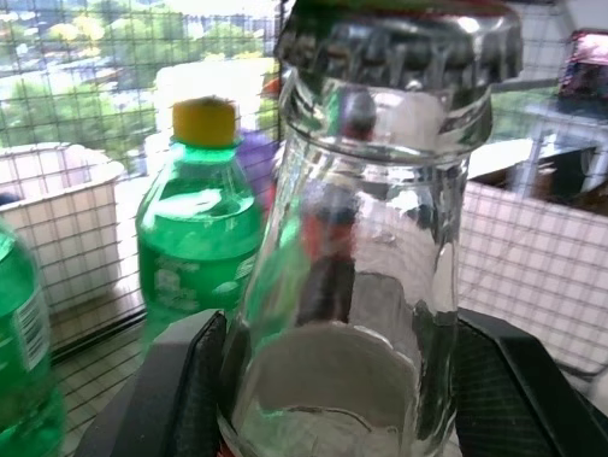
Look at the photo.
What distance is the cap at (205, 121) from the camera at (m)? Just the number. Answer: 0.210
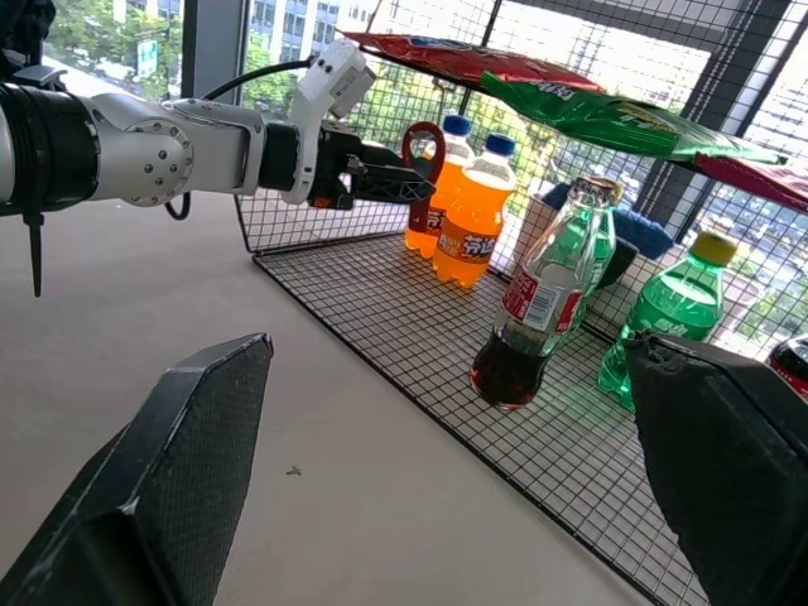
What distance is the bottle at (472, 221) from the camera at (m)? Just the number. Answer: 0.478
